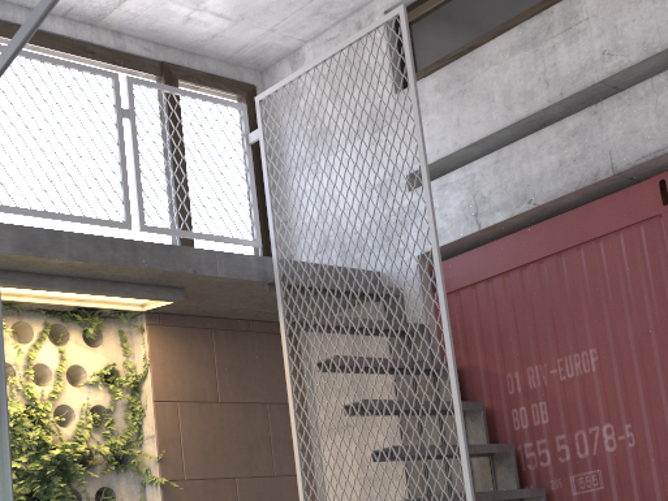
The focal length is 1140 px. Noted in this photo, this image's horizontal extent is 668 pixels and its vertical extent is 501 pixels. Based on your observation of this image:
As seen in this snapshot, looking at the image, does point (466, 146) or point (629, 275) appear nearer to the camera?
point (629, 275)

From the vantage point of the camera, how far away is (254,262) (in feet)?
23.1

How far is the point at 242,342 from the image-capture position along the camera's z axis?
783 centimetres

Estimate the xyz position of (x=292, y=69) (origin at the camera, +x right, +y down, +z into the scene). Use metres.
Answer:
(-0.29, -1.32, 8.68)

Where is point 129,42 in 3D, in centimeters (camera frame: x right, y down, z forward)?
(-139, -142, 823)

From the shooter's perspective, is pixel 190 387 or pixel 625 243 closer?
pixel 625 243

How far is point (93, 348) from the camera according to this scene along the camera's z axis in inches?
288

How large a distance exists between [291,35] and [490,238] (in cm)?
228

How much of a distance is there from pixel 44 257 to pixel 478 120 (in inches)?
108

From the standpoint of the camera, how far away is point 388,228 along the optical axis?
7.70 m

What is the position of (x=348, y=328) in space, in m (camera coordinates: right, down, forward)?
(0.09, 0.49, 7.10)

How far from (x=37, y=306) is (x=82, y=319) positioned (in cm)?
28

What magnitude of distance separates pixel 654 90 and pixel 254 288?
268cm

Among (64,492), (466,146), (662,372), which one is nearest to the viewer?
(662,372)

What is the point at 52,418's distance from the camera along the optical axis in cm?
698

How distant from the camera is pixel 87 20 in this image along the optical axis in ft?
26.3

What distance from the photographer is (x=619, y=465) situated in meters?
6.20

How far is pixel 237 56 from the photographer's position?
8.70 meters

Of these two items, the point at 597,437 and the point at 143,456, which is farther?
the point at 143,456

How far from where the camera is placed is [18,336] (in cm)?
722

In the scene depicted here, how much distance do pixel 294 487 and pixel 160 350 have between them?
1317 mm

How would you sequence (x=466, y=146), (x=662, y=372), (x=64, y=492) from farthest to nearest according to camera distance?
(x=466, y=146) > (x=64, y=492) > (x=662, y=372)

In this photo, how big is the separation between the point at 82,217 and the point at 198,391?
5.34 ft
